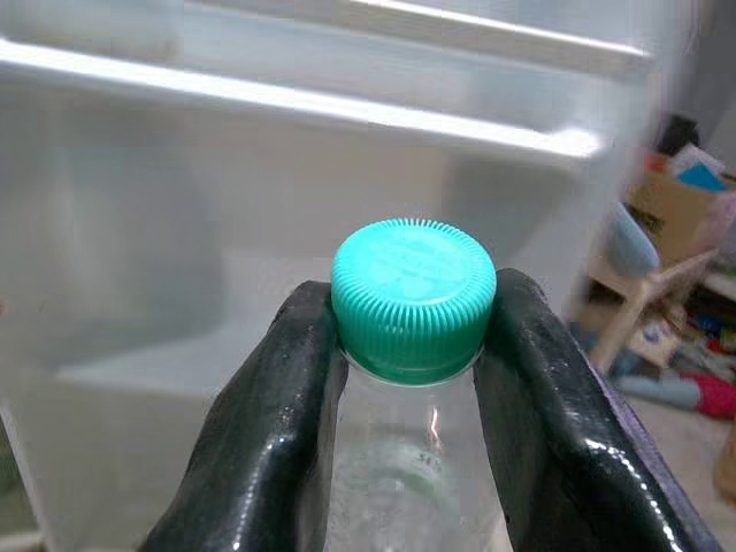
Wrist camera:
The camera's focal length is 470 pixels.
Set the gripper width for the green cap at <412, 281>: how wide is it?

Something like 27 mm.

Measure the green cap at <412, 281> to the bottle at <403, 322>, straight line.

8 mm

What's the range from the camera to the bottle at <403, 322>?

76 mm.

